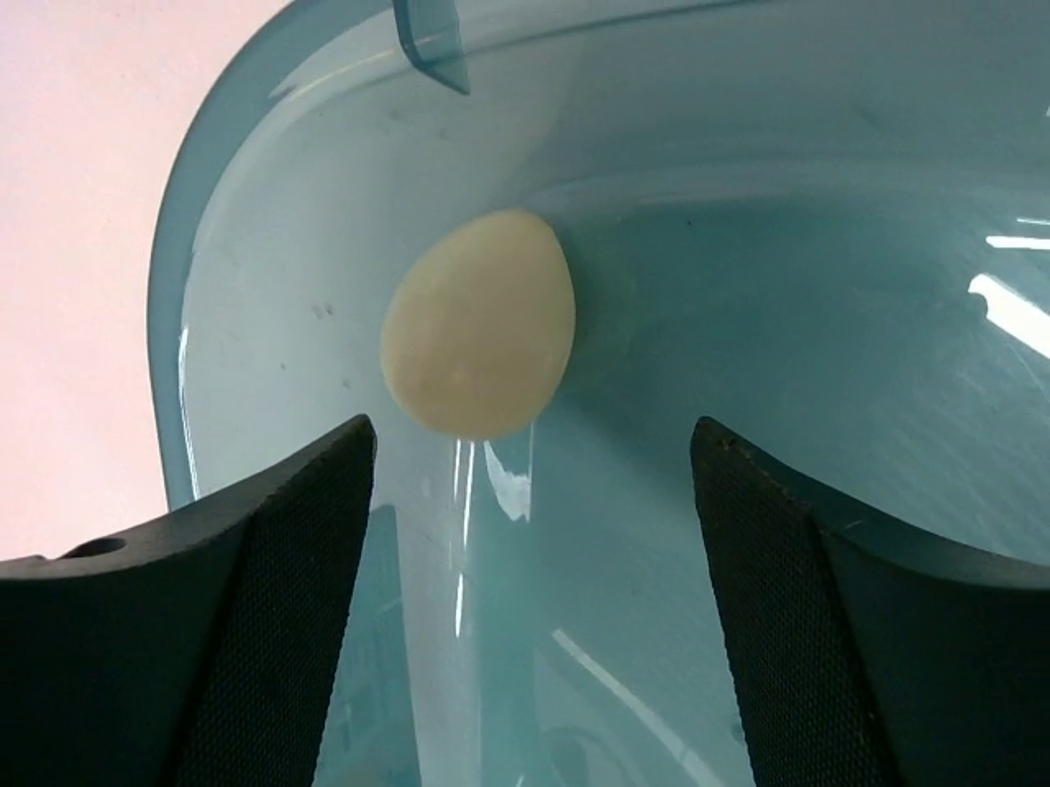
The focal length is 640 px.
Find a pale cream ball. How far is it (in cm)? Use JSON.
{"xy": [479, 323], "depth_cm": 17.1}
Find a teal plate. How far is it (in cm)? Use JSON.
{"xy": [821, 328], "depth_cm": 15.7}
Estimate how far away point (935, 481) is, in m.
0.15
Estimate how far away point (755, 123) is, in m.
0.15
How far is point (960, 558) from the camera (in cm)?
7.3
